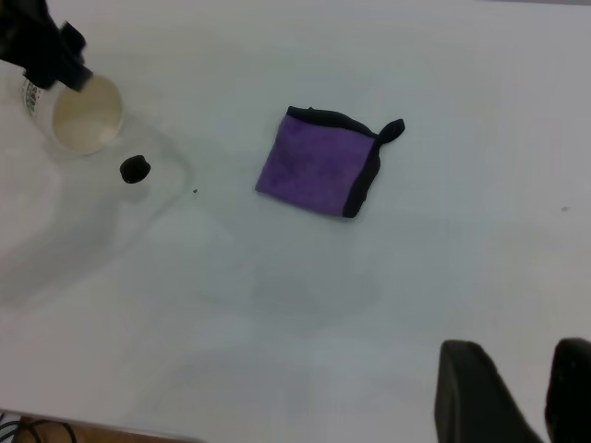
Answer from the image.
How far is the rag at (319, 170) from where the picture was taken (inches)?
23.2 inches.

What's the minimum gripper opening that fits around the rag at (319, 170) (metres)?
0.120 metres.

